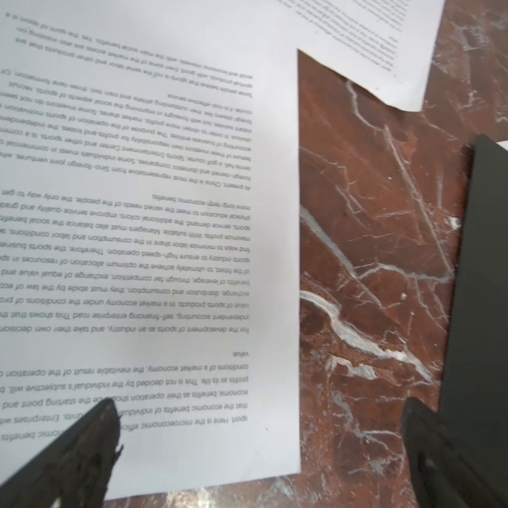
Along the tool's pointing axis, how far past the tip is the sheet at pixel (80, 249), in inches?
2.9
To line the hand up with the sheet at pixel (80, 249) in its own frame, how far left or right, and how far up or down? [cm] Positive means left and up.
(+9.2, +2.2)
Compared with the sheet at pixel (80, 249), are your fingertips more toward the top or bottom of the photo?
bottom
